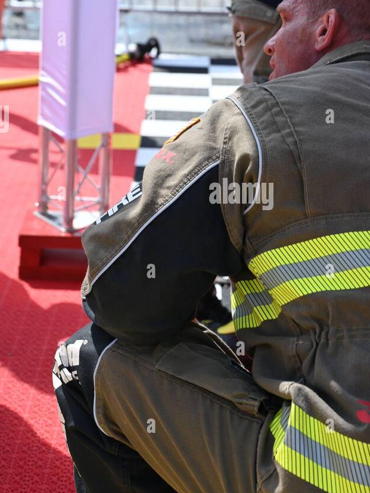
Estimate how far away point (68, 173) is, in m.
3.295
